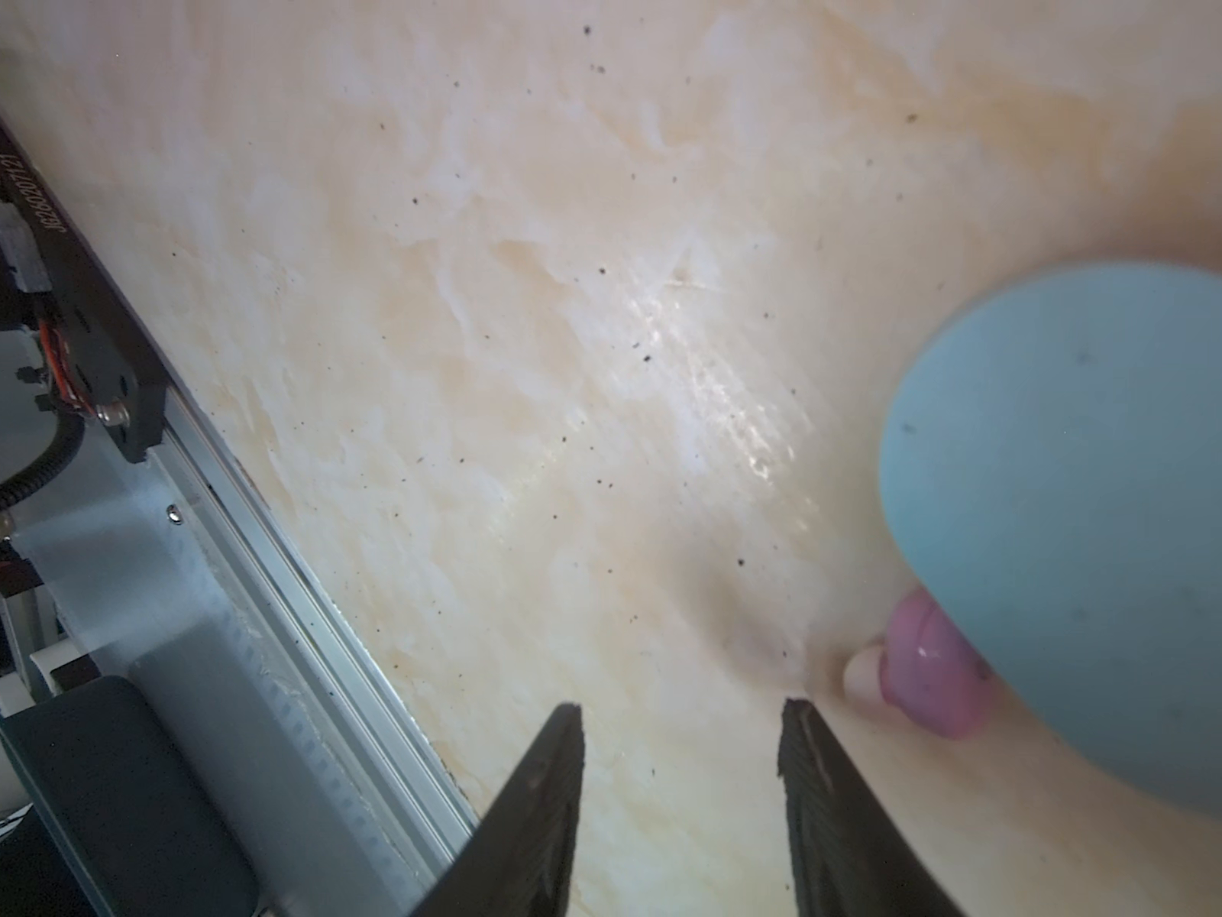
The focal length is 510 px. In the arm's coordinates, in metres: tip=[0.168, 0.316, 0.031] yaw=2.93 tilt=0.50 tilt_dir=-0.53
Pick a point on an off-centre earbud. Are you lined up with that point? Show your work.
Off-centre earbud: pixel (932, 674)
Where the gripper would land: (723, 663)
Gap right in the picture ≈ 0.039 m
Gap up in the picture ≈ 0.021 m, ignoring height (the point only appears below the landing spot because of the viewpoint)
Picture right, in the arm's axes = (cos(yaw), sin(yaw)) = (cos(2.93), sin(2.93)) = (-0.978, 0.210)
Picture up, in the arm's axes = (-sin(yaw), cos(yaw)) = (-0.210, -0.978)
Move = gap right · picture right + gap up · picture up = 0.039 · (-0.978, 0.210) + 0.021 · (-0.210, -0.978) = (-0.043, -0.012) m
Goal = tip + move = (0.168, 0.316) + (-0.043, -0.012) = (0.125, 0.304) m
Distance to move = √((-0.043)² + (-0.012)²) = 0.045 m
Lined up (within 0.02 m)? 0.045 ≥ 0.02, so no
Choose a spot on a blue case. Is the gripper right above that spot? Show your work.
Blue case: pixel (1169, 517)
Where the gripper would land: (723, 663)
Gap right in the picture ≈ 0.054 m
Gap up in the picture ≈ 0.057 m
Picture right, in the arm's axes = (cos(yaw), sin(yaw)) = (cos(2.93), sin(2.93)) = (-0.978, 0.210)
Picture up, in the arm's axes = (-sin(yaw), cos(yaw)) = (-0.210, -0.978)
Move = gap right · picture right + gap up · picture up = 0.054 · (-0.978, 0.210) + 0.057 · (-0.210, -0.978) = (-0.065, -0.044) m
Goal = tip + move = (0.168, 0.316) + (-0.065, -0.044) = (0.103, 0.272) m
Distance to move = √((-0.065)² + (-0.044)²) = 0.078 m
Lined up (within 0.02 m)? 0.078 ≥ 0.02, so no
